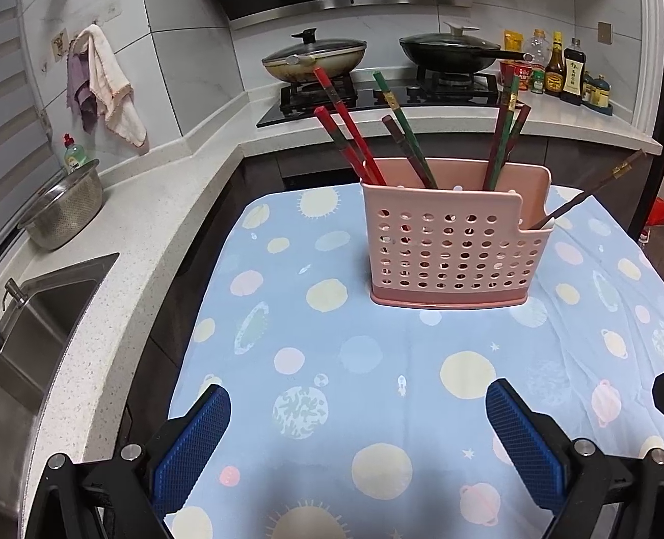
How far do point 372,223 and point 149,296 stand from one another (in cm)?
28.8

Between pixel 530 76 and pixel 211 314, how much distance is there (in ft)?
4.179

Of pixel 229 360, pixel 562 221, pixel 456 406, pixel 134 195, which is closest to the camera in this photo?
pixel 456 406

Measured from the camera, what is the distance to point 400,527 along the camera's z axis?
0.577 feet

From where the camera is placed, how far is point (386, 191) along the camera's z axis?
9.64 inches

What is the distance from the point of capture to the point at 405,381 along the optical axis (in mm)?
270

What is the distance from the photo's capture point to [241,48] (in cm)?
97.8

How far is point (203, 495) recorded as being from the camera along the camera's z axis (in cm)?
20.8

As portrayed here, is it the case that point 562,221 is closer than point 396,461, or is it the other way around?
point 396,461

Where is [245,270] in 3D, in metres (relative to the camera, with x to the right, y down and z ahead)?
(-0.119, 0.001, 0.419)

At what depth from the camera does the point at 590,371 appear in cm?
22.7

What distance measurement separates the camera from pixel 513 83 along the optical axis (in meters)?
0.204

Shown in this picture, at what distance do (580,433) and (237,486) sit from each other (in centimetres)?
31.4

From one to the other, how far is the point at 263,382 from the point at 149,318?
0.180 meters

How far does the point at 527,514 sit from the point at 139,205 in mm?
758

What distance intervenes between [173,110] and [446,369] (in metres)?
0.783

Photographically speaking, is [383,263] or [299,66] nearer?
[383,263]

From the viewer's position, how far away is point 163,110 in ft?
2.038

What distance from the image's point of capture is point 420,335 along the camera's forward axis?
0.305m

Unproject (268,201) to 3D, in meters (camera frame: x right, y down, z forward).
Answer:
(-0.109, -0.117, 0.525)

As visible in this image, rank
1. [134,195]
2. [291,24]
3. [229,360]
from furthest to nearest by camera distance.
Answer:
[291,24] → [134,195] → [229,360]

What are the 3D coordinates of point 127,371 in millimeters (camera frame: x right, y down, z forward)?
(-234, 109, 286)

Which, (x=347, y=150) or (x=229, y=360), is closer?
(x=347, y=150)
